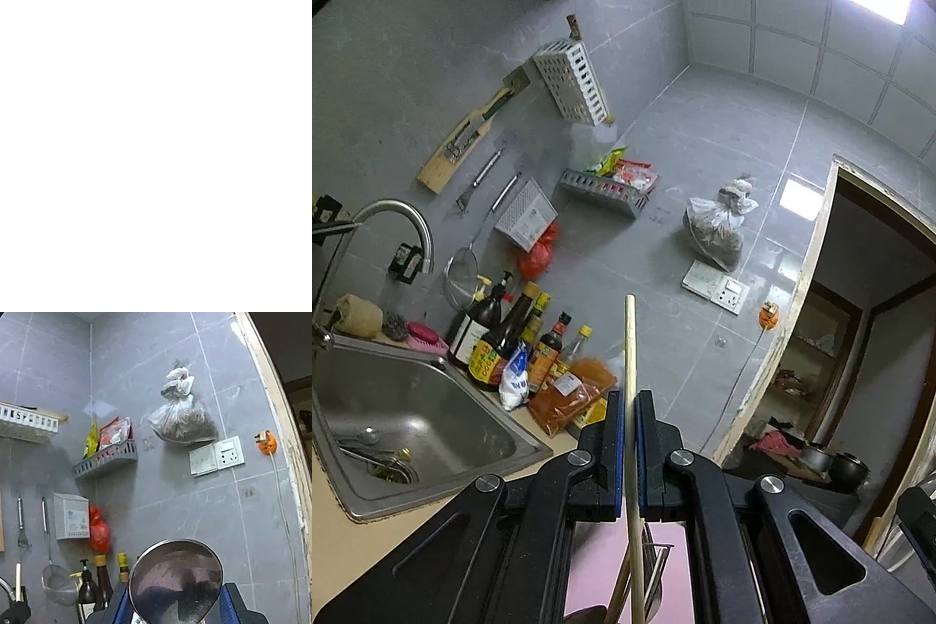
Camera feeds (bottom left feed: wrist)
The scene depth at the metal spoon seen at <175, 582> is 0.11 metres.
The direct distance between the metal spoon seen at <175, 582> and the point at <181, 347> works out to 1.00 metres.
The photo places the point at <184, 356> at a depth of 0.94 metres.
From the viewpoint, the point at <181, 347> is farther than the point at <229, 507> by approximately 0.22 metres.
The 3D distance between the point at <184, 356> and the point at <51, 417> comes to 0.52 metres.
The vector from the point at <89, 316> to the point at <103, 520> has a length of 1.19 metres.
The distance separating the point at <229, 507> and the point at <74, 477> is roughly 0.62 metres.
